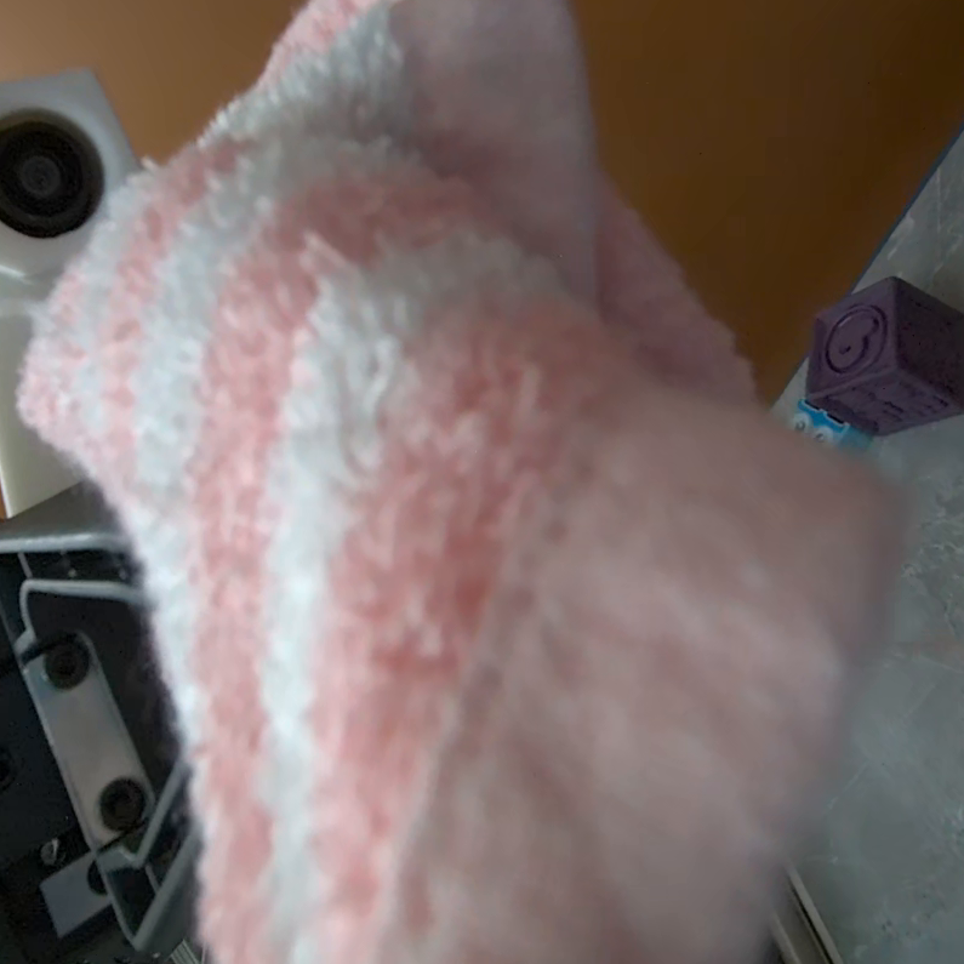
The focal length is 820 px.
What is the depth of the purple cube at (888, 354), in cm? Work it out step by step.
Real size ≈ 8.1 cm
Opposite edges: (888, 279), (888, 433)
Size in pixels = 433 - 279 = 154 px
Distance = focal length · real size / size in pixels = 820 · 8.1 / 154 = 43.1 cm
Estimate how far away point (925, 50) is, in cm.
52.3
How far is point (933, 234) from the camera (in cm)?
48.9
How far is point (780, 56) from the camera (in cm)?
52.1
